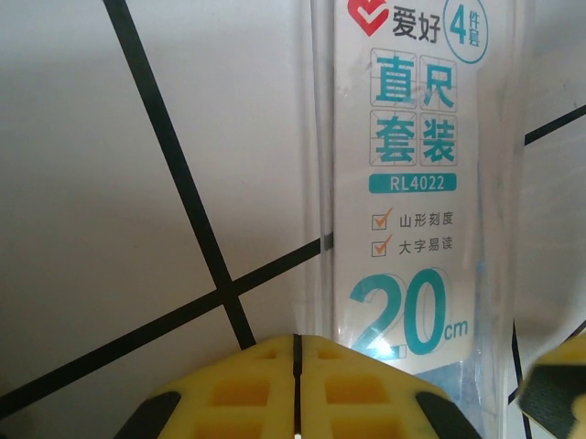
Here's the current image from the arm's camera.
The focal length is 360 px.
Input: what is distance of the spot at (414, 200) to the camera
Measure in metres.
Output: 0.105 m
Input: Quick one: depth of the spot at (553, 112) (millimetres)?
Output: 141 mm
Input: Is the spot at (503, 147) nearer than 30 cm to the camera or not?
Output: Yes
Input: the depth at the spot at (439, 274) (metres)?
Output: 0.113 m
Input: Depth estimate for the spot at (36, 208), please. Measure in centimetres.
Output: 6.5 cm
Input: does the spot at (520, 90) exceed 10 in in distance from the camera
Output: No
